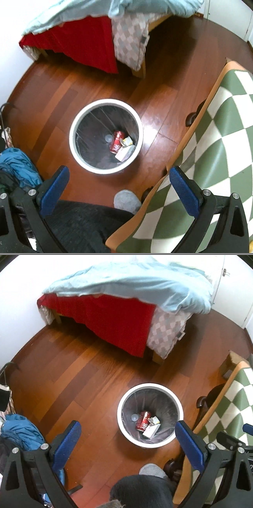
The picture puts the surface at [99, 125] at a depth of 19 inches.
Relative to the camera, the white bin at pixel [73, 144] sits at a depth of 14 inches.
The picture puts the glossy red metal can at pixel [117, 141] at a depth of 21 inches.
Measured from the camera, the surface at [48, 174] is 24 inches away.
